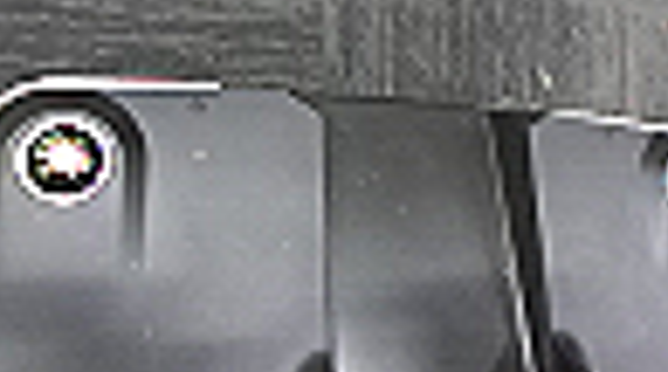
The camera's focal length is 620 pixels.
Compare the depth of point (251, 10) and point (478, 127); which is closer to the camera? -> Point (478, 127), I think.
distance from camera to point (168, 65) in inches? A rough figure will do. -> Around 27 in.
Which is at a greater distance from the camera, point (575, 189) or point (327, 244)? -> Point (575, 189), by depth.
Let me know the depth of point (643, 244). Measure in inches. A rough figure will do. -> Looks like 22 in.
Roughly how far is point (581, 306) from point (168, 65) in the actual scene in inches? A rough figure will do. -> Somewhere around 19 in.
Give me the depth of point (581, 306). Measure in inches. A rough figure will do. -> Maybe 21 in.
